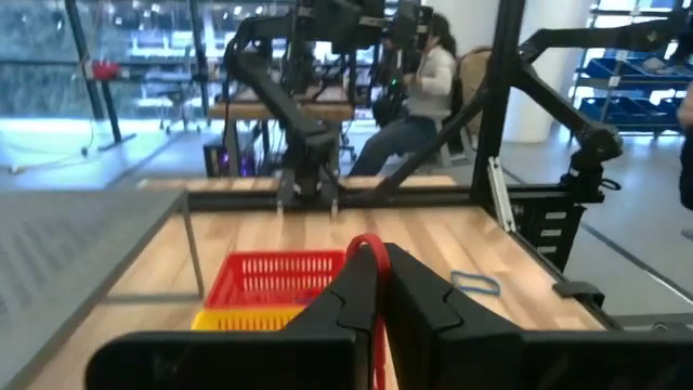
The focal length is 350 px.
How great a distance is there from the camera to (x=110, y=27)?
12.179 feet

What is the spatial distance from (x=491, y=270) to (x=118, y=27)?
15.065 feet

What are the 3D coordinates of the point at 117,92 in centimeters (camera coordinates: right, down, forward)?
(-259.2, -118.4, 389.0)

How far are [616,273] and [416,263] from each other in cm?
241.7

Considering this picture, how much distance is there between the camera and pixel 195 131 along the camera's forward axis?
14.032ft

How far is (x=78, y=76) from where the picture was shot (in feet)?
12.767

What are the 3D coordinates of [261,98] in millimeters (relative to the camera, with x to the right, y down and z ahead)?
(-175, -201, 704)

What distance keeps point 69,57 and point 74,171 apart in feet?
5.001

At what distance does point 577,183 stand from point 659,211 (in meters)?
2.754

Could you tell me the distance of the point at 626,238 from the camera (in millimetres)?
2310

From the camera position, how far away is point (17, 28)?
146.52 inches

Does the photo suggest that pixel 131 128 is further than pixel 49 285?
Yes

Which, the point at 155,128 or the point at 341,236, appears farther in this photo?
the point at 155,128

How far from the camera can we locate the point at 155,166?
337.9 cm

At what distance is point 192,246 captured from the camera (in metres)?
0.426

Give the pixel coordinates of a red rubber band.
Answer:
(381,257)

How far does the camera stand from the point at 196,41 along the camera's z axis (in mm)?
3728

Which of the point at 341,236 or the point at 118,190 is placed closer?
the point at 118,190
